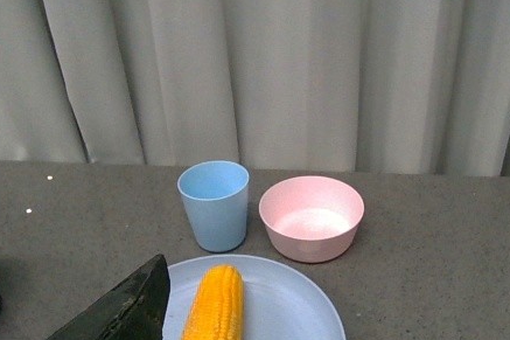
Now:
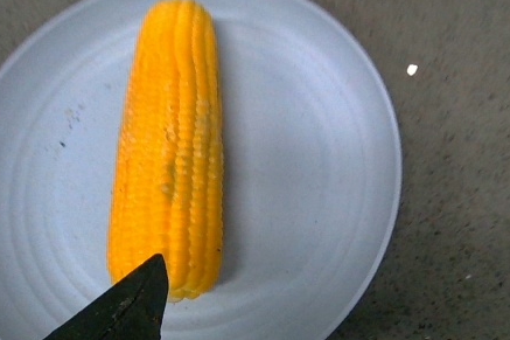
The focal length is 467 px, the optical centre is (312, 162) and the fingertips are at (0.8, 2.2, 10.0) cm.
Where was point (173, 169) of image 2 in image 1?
out of view
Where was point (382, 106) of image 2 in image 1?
[338, 330]
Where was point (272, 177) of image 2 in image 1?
out of view
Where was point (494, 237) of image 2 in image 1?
out of view
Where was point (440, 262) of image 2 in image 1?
out of view
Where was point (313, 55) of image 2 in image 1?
[299, 302]
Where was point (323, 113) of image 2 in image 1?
[303, 335]
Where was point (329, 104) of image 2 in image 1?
[307, 330]
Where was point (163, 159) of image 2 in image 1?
out of view
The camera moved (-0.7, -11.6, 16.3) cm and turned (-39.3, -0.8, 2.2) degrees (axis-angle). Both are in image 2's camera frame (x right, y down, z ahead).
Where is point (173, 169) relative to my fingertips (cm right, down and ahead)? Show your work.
In image 1: out of view, so can't triangulate
Depth by eye ~ 20.5 cm
Right of the camera = (x - centre x) * depth / focal length = (173 - 312) * 20.5 / 467 = -6.1 cm
Down from the camera = (y - centre y) * depth / focal length = (169 - 162) * 20.5 / 467 = 0.3 cm
Offset = (right, down, depth) - fingertips = (-6.1, 0.3, 20.5) - (0.8, 2.2, 10.0) = (-6.9, -1.9, 10.5) cm
If I closed now, would that point be between the fingertips? no
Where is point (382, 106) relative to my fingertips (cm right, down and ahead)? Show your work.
In image 1: (338, 330)
Lens distortion: small
With the camera's turn undone = (338, 330) rotated by (39.3, 0.8, -2.2) degrees = (345, -5)
Disparity in y = -5 - 106 = -111 px
Pixels from centre = -5 - 162 = -167 px
Depth = (focal length * move down - pixels from centre * move ahead) / disparity = (467 * (-11.6) - (-167) * 16.3) / (-111) = (-5417.2 - (-2722.1)) / (-111) = -2695.1 / (-111) = 24.3 cm
Right of the camera = (x - centre x) * depth / focal length = (382 - 312) * 24.3 / 467 = 3.6 cm
Down from the camera = (y - centre y) * depth / focal length = (106 - 162) * 24.3 / 467 = -2.9 cm
Offset = (right, down, depth) - fingertips = (3.6, -2.9, 24.3) - (0.8, 2.2, 10.0) = (2.8, -5.1, 14.3) cm
If I closed now, would that point be between the fingertips? no
